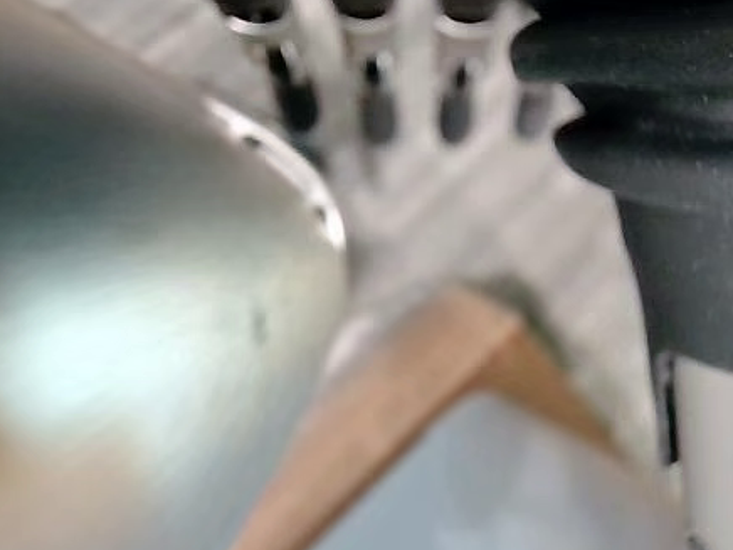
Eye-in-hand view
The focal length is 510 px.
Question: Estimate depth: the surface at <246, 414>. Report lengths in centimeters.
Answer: 10.3

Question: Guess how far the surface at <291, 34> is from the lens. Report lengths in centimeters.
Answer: 13.6

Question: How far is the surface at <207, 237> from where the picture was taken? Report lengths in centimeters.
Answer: 10.2

